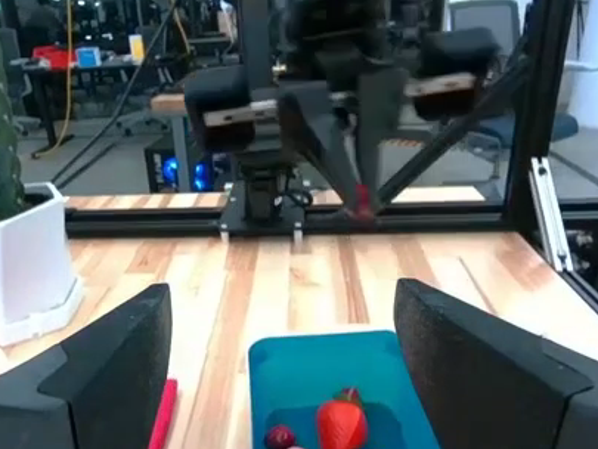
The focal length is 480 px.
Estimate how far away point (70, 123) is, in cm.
459.2
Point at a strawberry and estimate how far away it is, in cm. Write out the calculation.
Pixel: (340, 424)
Endpoints: (317, 431), (367, 423)
Span in the image = sqrt((367 - 317)**2 + (431 - 423)**2) = 51 px
Real span ~ 3.8 cm
Depth = focal length * real span / span in the image = 480 * 3.8 / 51 = 35.8 cm
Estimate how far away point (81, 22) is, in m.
4.532
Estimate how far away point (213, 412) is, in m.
0.411
